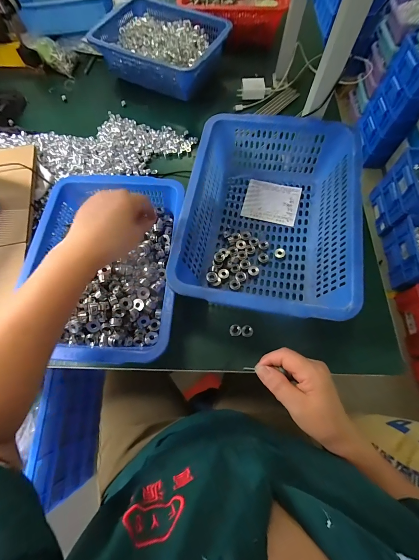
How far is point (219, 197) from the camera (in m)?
0.388
